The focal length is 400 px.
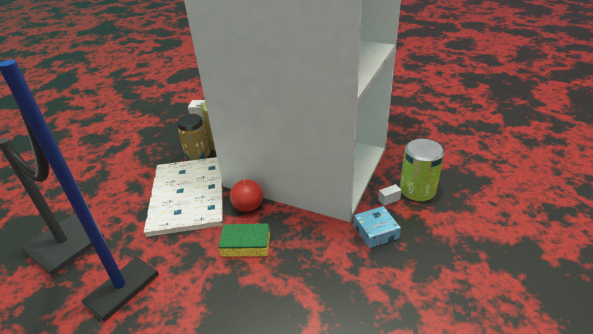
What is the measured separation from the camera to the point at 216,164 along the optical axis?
0.936m

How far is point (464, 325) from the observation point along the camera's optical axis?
0.603 metres

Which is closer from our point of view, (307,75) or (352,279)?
(307,75)

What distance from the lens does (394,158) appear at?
3.088 feet

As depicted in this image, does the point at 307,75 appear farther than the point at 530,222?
No

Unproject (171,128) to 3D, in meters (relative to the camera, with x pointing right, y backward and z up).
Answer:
(-0.344, -1.099, 0.104)

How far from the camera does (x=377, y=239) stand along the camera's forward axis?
0.723 metres

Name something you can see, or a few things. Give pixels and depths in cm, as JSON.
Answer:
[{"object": "block", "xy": [390, 195], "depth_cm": 80.6}, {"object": "jar", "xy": [193, 137], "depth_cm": 92.4}, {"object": "sponge", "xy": [244, 240], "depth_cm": 72.2}, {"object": "can", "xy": [421, 169], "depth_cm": 76.8}]

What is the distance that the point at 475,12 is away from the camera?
1751mm

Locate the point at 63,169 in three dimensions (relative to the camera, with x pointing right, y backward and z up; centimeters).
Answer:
(-30.2, -51.9, -0.3)

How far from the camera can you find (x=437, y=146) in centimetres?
78.4

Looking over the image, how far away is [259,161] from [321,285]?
0.270 metres

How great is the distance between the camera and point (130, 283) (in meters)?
0.675

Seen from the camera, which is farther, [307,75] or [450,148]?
[450,148]

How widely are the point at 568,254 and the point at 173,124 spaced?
0.957 meters

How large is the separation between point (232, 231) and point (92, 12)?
185.2 centimetres

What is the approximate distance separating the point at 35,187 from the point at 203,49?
14.57 inches

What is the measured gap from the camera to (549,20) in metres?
1.626
